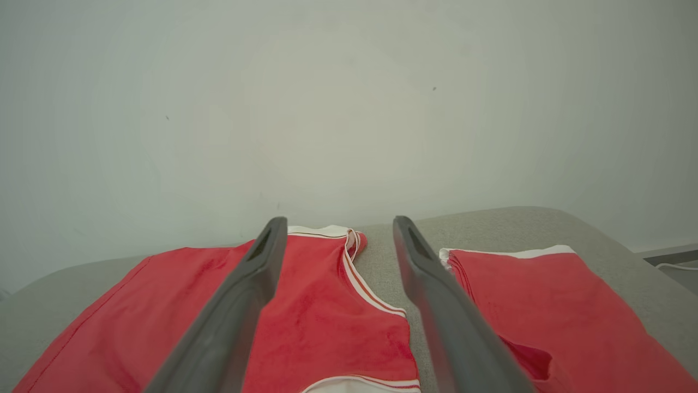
From where the picture was taken, pixel (188, 105) is about 553 mm away.
From where the picture was taken, pixel (222, 237) is about 666 mm away.
From where the picture was taken, pixel (79, 113) is about 576 mm away.
From where the picture was taken, pixel (497, 170) is about 561 mm away.
From where the picture was taken, pixel (206, 137) is about 574 mm away.
From where the picture was taken, pixel (471, 166) is about 561 mm away.
